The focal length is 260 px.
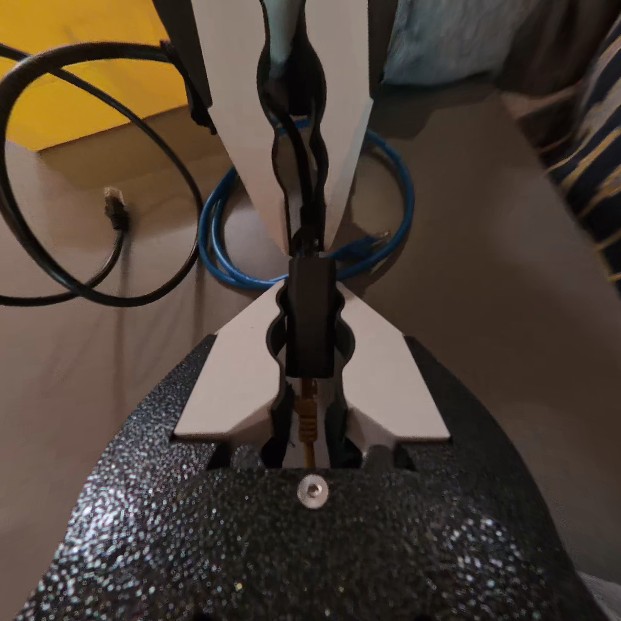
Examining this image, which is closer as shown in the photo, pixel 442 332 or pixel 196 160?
pixel 442 332

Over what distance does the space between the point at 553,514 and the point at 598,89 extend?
245mm

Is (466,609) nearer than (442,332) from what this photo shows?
Yes

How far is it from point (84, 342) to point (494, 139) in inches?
13.68

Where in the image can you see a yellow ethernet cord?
[307,423]

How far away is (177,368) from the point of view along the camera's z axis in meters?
0.08

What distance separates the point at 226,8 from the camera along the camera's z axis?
93 mm

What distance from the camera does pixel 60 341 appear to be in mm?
206

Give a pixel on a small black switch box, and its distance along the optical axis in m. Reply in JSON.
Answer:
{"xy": [311, 319], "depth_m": 0.109}

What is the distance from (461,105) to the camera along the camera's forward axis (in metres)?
0.21

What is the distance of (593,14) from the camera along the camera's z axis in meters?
0.18

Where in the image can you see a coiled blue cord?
(408,202)

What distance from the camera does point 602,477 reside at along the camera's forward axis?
0.13 m

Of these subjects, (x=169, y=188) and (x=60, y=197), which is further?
(x=60, y=197)

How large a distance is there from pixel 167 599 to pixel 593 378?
201mm

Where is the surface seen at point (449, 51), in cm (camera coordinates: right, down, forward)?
(10.4, -19.5, 19.6)

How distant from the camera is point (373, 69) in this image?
0.10 m

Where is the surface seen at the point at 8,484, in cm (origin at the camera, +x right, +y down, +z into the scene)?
(-20.7, 11.9, 17.8)

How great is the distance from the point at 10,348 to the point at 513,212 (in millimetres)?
394

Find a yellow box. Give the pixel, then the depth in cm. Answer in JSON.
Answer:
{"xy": [71, 110], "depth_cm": 24.8}

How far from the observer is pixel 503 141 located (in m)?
0.19
